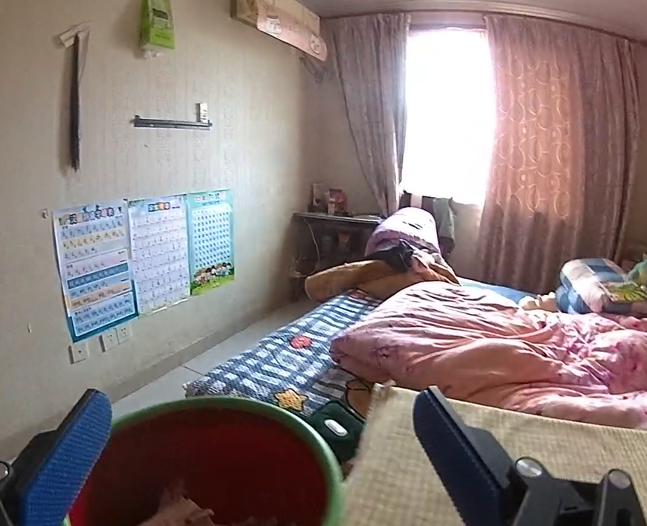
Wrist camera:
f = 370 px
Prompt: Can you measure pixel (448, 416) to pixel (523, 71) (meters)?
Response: 3.08 m

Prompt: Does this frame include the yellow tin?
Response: no

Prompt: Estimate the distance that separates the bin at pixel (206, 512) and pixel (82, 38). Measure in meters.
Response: 1.72 m

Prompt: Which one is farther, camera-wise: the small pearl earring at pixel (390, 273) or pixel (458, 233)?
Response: I can't answer that: there isn't a small pearl earring in the photo.

